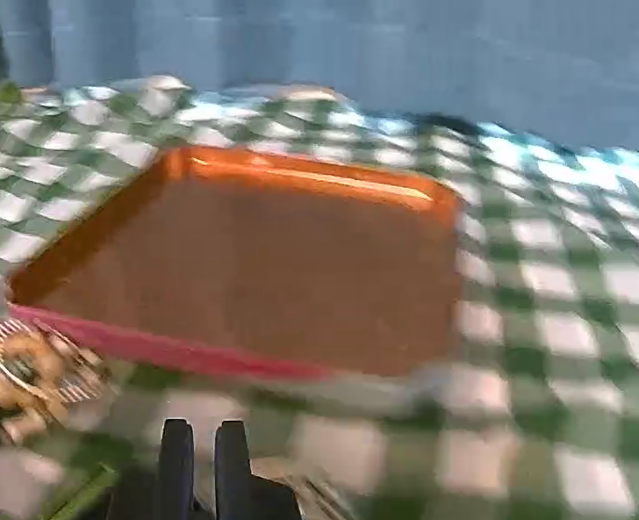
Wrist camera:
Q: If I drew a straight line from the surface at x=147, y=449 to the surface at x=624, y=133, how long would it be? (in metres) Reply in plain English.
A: The distance separating the surface at x=147, y=449 and the surface at x=624, y=133 is roughly 0.536 meters.
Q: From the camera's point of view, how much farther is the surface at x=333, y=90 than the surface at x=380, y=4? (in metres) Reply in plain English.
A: The surface at x=333, y=90 is farther from the camera than the surface at x=380, y=4 by 0.130 meters.
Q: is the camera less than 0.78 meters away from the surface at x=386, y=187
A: Yes.
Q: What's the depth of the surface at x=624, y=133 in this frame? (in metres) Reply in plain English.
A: Along the camera's viewing axis, the surface at x=624, y=133 is 0.495 meters out.
